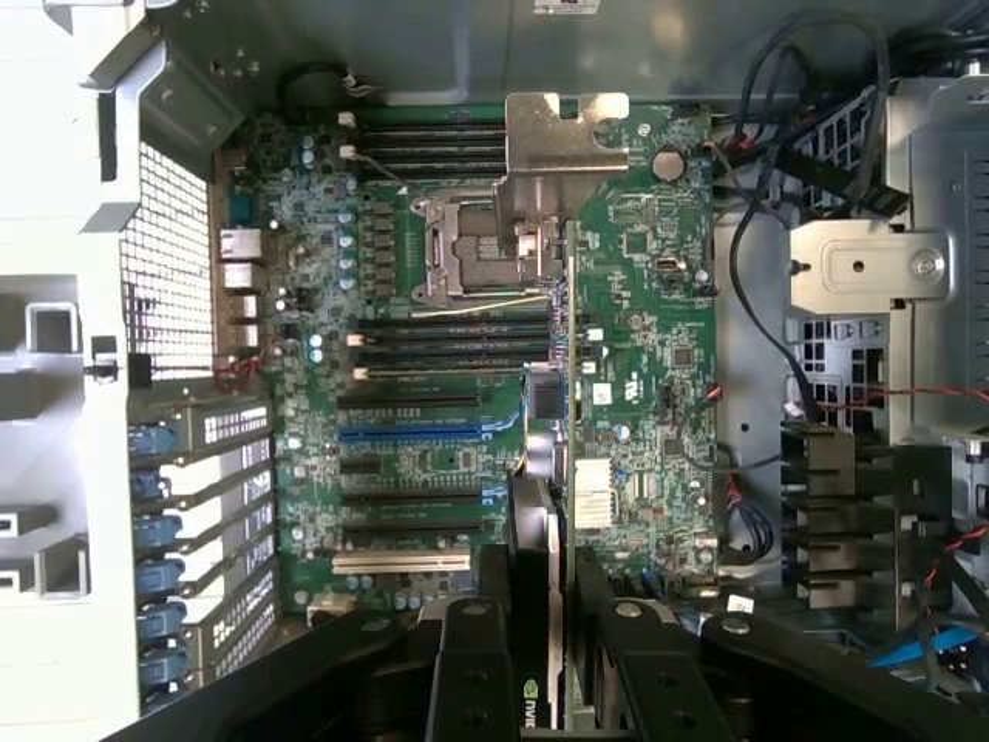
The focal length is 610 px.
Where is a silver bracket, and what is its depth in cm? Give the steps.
Pixel: (558, 163)
Opposite edges: (507, 166), (628, 166)
Apparent size = 628 − 507 = 121 px
Physical size ≈ 2.7 cm
Distance = focal length × physical size / apparent size = 610 × 2.7 / 121 = 13.6 cm
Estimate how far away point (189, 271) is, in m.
0.32
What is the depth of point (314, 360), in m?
0.38
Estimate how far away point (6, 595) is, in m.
0.41
